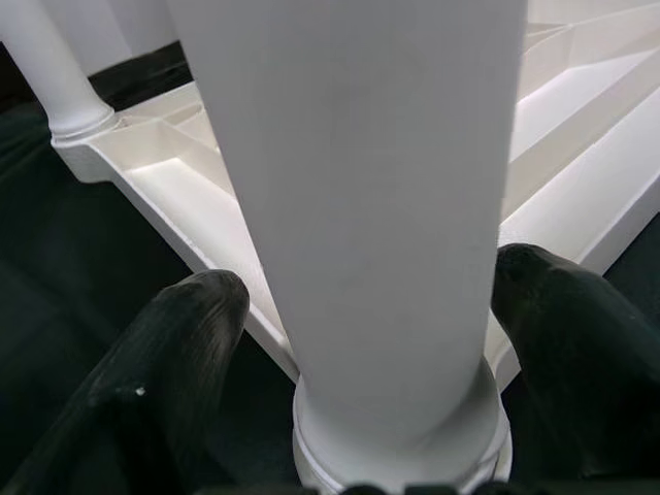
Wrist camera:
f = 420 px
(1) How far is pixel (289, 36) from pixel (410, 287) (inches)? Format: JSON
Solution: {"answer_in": 1.5}
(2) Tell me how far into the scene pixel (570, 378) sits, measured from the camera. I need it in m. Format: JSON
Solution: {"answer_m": 0.065}
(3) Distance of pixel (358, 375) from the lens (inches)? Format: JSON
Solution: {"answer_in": 3.0}
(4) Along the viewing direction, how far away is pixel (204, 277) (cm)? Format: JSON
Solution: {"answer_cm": 8.8}
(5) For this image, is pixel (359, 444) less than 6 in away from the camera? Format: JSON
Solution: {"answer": true}
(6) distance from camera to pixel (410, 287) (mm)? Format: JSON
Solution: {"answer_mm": 64}
